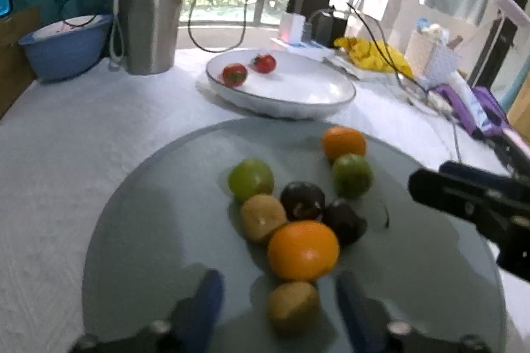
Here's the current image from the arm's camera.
Please work out how wide the large orange fruit near (x=302, y=249) is. -> 1.4 inches
whats closer to the camera the white bowl near (x=302, y=88) or the green fruit near (x=252, y=177) -> the green fruit
Is the large orange fruit near (x=302, y=249) farther from the camera than the red tomato near (x=235, y=73), or is it the other way around? -> the red tomato
